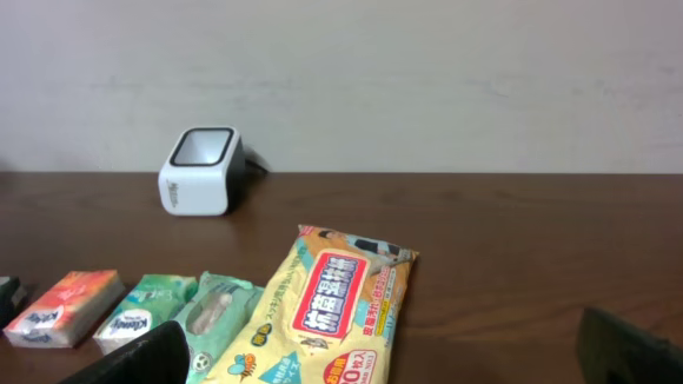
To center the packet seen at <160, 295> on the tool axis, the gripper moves 180 millimeters to the left and 126 millimeters down.
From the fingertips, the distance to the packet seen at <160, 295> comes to 289 millimeters.
